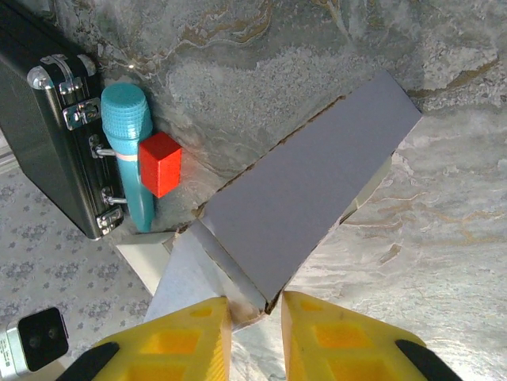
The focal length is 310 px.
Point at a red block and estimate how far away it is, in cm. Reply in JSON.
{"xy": [159, 151], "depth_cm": 29.6}
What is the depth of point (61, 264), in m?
0.700
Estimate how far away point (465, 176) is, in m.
0.157
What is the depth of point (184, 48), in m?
0.233
